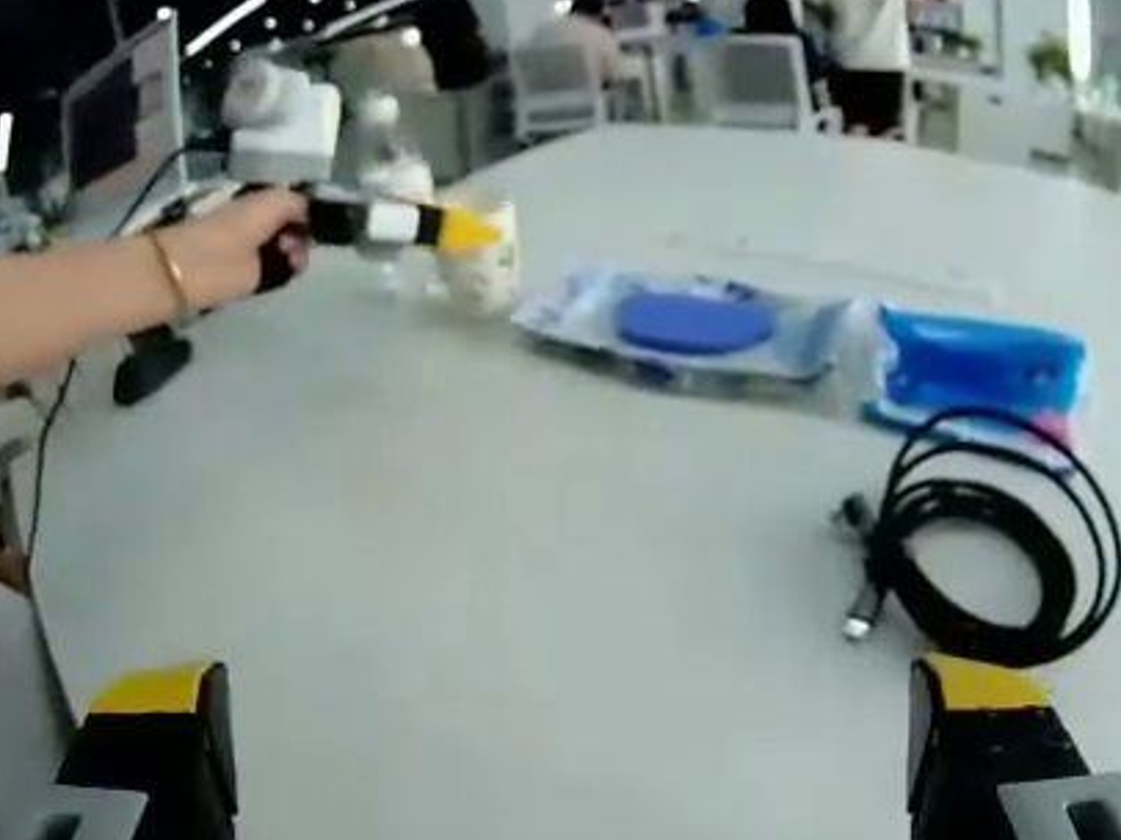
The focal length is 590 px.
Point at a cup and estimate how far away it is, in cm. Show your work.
Location: (479, 274)
Edge pixels: (440, 256), (517, 256)
Span in pixels = 517 - 440 = 77 px
Real span ≈ 5.6 cm
Distance = focal length × real span / span in pixels = 590 × 5.6 / 77 = 42.9 cm
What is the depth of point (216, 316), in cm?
57.9
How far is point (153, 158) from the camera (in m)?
0.55
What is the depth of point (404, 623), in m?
0.23
